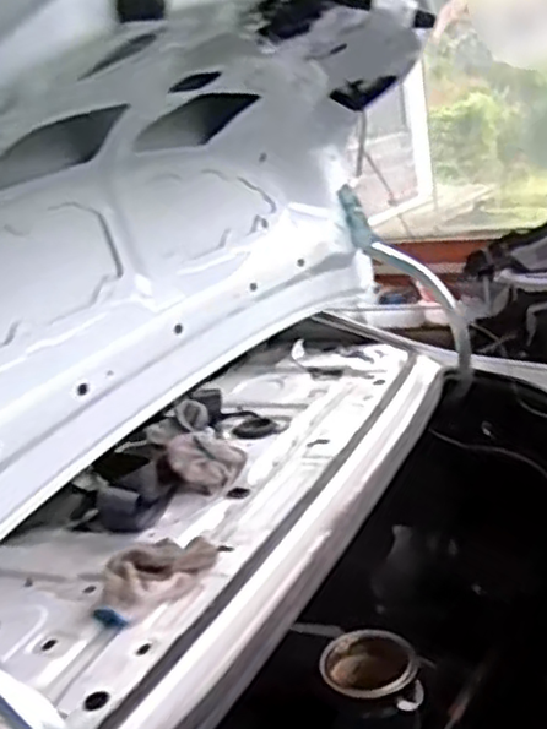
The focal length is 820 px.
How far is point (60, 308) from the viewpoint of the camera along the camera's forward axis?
2.913ft

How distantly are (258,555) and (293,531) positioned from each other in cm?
6.9

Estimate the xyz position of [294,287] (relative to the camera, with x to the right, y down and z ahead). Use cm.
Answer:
(3.6, -12.1, 132.7)

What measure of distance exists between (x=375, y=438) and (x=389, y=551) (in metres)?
0.618

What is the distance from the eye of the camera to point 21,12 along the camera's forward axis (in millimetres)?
481

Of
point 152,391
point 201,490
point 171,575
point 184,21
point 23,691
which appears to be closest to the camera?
point 23,691

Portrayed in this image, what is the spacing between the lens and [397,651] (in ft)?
4.692

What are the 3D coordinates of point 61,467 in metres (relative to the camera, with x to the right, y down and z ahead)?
(-0.214, 0.106, 0.847)

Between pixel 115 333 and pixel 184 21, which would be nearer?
pixel 184 21

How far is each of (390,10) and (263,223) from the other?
1.156 feet

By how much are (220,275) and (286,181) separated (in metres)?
0.248

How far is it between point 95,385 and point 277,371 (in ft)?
2.146

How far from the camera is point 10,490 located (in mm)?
774

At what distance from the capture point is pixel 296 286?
4.357 ft

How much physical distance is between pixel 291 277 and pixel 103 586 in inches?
24.09

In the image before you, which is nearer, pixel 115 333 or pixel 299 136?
pixel 115 333

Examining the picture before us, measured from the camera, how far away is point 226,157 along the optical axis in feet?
3.926

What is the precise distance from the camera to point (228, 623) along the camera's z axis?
798 mm

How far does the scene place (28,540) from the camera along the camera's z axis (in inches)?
40.81

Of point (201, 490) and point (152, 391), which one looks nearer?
point (152, 391)

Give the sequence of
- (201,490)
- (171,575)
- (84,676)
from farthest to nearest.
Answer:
(201,490), (171,575), (84,676)

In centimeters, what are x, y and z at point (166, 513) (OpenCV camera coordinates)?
(-14.1, 20.0, 108.9)

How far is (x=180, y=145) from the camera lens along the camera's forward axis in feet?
3.656
